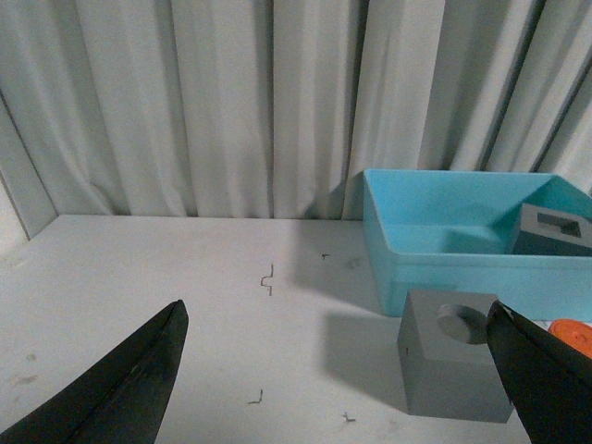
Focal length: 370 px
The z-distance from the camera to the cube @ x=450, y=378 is 31.4cm.
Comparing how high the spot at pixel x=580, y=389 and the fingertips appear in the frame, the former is lower.
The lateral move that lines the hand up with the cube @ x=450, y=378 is 12.4cm right.
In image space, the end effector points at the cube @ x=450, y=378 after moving down.
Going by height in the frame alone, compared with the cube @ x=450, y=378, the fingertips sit higher.
